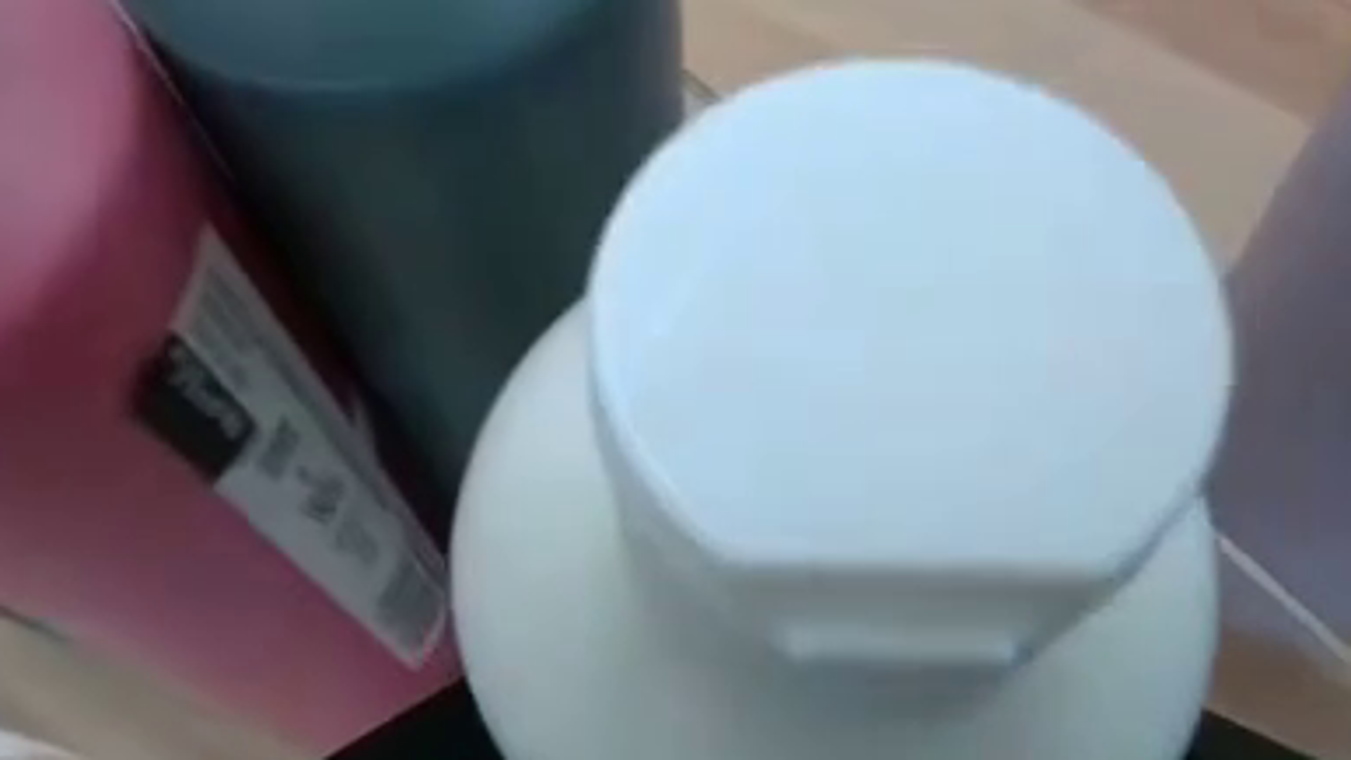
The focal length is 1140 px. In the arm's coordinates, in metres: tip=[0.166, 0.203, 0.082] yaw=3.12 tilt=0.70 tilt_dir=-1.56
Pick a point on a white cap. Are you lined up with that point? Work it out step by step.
White cap: pixel (911, 464)
Where the gripper would land if it went straight down: (805, 711)
Offset right in the image ~ 0.001 m
Offset up in the image ~ -0.001 m
Image right, in the arm's axes = (cos(yaw), sin(yaw)) = (cos(3.12), sin(3.12)) = (-1.000, 0.022)
Image up, in the arm's axes = (-sin(yaw), cos(yaw)) = (-0.022, -1.000)
Move = offset right * image right + offset up * image up = 0.001 * (-1.000, 0.022) + (-0.001) * (-0.022, -1.000) = (-0.001, 0.001) m
Goal = tip + move = (0.166, 0.203) + (-0.001, 0.001) = (0.165, 0.204) m
Distance to move = sqrt((-0.001)**2 + 0.001**2) = 0.001 m
Lined up (within 0.02 m)? 0.001 < 0.02, so yes
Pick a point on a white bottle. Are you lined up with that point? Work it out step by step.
White bottle: pixel (841, 562)
Where the gripper would land if it went straight down: (805, 711)
Offset right in the image ~ -0.002 m
Offset up in the image ~ -0.005 m, ignoring height (the point only appears above the landing spot because of the viewpoint)
Image right, in the arm's axes = (cos(yaw), sin(yaw)) = (cos(3.12), sin(3.12)) = (-1.000, 0.022)
Image up, in the arm's axes = (-sin(yaw), cos(yaw)) = (-0.022, -1.000)
Move = offset right * image right + offset up * image up = -0.002 * (-1.000, 0.022) + (-0.005) * (-0.022, -1.000) = (0.002, 0.005) m
Goal = tip + move = (0.166, 0.203) + (0.002, 0.005) = (0.168, 0.208) m
Distance to move = sqrt(0.002**2 + 0.005**2) = 0.005 m
Lined up (within 0.02 m)? 0.005 < 0.02, so yes
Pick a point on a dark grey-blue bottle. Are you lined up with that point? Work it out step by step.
Dark grey-blue bottle: pixel (411, 33)
Where the gripper would land if it went straight down: (805, 711)
Offset right in the image ~ -0.031 m
Offset up in the image ~ 0.045 m
Image right, in the arm's axes = (cos(yaw), sin(yaw)) = (cos(3.12), sin(3.12)) = (-1.000, 0.022)
Image up, in the arm's axes = (-sin(yaw), cos(yaw)) = (-0.022, -1.000)
Move = offset right * image right + offset up * image up = -0.031 * (-1.000, 0.022) + 0.045 * (-0.022, -1.000) = (0.030, -0.046) m
Goal = tip + move = (0.166, 0.203) + (0.030, -0.046) = (0.196, 0.157) m
Distance to move = sqrt(0.030**2 + (-0.046)**2) = 0.055 m
Lined up (within 0.02 m)? 0.055 >= 0.02, so no
